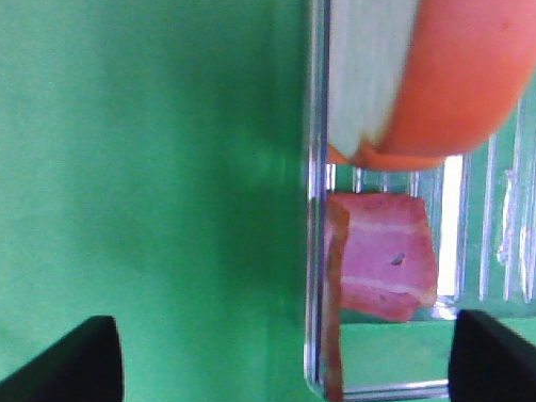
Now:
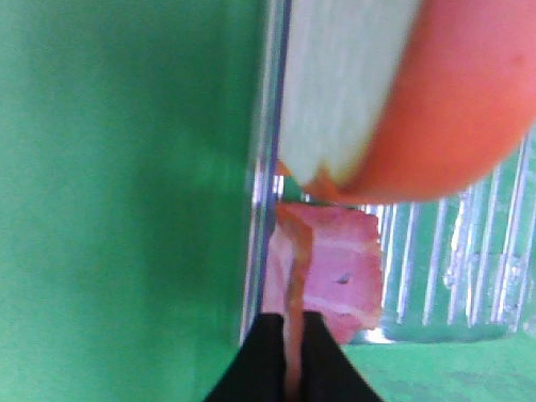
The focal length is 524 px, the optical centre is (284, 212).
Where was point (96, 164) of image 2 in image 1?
[171, 166]
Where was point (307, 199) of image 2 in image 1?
[358, 190]
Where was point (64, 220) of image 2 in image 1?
[147, 215]
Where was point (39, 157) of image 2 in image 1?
[124, 162]
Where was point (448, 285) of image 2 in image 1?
[501, 261]
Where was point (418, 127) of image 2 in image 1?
[432, 85]
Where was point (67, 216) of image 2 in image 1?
[150, 212]
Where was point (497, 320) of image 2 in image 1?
out of view
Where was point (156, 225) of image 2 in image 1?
[224, 216]
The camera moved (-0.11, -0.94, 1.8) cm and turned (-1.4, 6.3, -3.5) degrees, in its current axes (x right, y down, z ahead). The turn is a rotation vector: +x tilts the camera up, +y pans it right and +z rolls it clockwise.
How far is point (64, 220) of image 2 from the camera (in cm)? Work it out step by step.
In image 1: (147, 215)
Lens distortion: small
Corrected for the turn = (147, 215) rotated by (1.4, -6.3, 3.5) degrees = (84, 192)
Disparity in y = 192 − 220 = -28 px
Pixels from centre = 192 − 212 = -20 px
Depth = (focal length × move down − pixels from centre × move ahead) / disparity = (524 × (-0.94) − (-20) × 1.8) / (-28) = (-492.56 − (-36)) / (-28) = -456.56 / (-28) = 16.3 cm
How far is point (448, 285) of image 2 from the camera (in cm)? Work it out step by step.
In image 1: (501, 261)
Lens distortion: small
Corrected for the turn = (501, 261) rotated by (1.4, -6.3, 3.5) degrees = (433, 257)
Disparity in y = 257 − 285 = -28 px
Pixels from centre = 257 − 212 = 45 px
Depth = (focal length × move down − pixels from centre × move ahead) / disparity = (524 × (-0.94) − 45 × 1.8) / (-28) = (-492.56 − 81) / (-28) = -573.56 / (-28) = 20.5 cm
